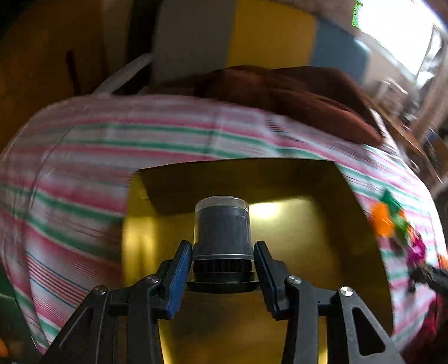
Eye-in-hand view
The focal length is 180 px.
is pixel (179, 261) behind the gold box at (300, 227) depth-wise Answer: No
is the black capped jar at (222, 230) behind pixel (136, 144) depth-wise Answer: No
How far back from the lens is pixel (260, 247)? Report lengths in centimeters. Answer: 10.3
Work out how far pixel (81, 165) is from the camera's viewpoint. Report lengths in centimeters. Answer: 24.0
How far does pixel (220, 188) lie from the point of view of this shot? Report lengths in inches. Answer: 9.2
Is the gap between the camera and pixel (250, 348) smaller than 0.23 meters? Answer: Yes
